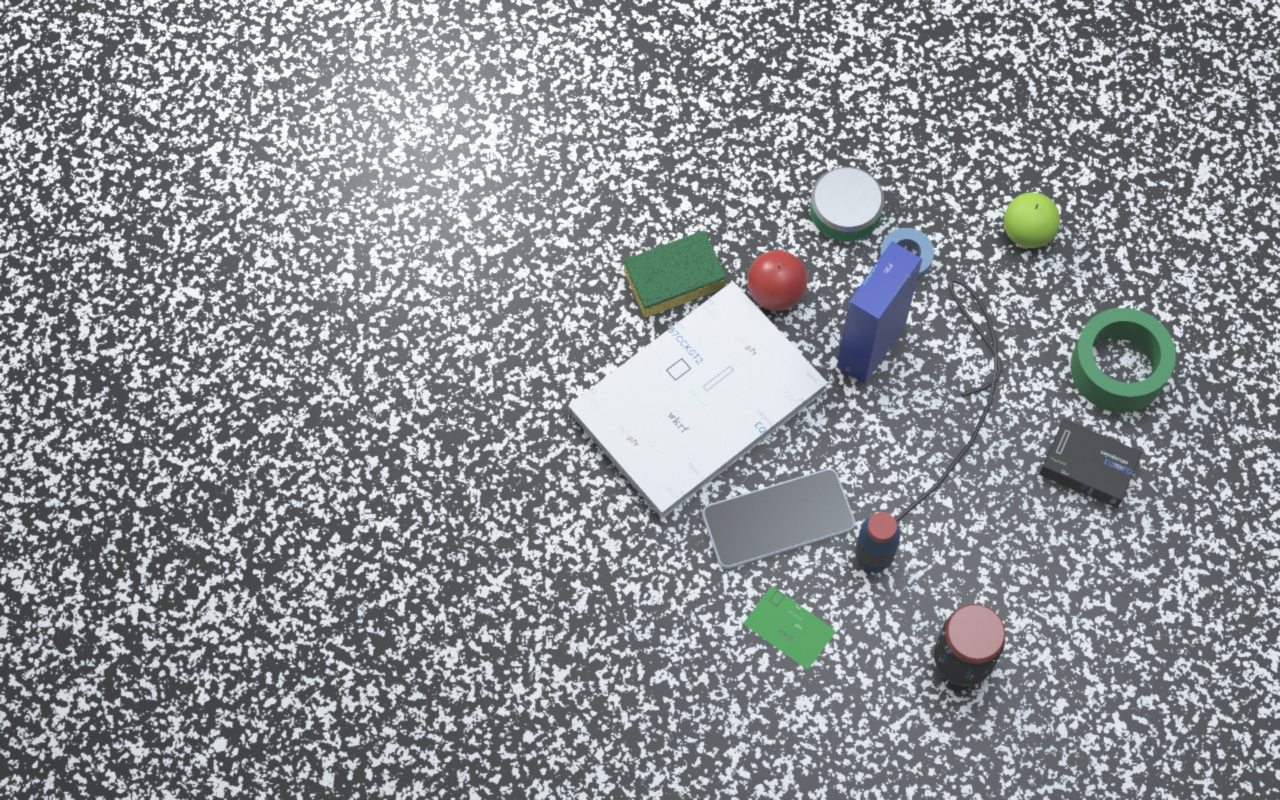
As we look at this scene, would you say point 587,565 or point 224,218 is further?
point 224,218

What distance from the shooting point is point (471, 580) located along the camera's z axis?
2216 millimetres

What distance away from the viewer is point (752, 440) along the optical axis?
224.9 centimetres

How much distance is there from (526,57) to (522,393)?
1.463 feet

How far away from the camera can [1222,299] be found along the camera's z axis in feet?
7.65

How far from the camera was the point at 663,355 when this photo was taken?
2291 mm

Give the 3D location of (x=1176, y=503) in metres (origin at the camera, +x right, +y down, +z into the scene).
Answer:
(0.593, 0.114, 2.236)

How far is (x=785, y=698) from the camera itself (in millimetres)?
2159

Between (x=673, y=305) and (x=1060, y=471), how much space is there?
476 millimetres

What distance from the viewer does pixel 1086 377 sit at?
2251 mm

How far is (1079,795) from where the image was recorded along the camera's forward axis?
211.4 cm

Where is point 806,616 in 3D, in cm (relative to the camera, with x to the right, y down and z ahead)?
(18.1, 23.5, 219.3)

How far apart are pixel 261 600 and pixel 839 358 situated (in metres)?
0.70

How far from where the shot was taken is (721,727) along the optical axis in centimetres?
214.8

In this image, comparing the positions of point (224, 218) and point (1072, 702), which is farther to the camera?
point (224, 218)

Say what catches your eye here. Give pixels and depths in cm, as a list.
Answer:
- book (697, 399): 226.9 cm
- can (846, 204): 234.8 cm

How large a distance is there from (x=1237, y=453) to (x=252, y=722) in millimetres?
1122
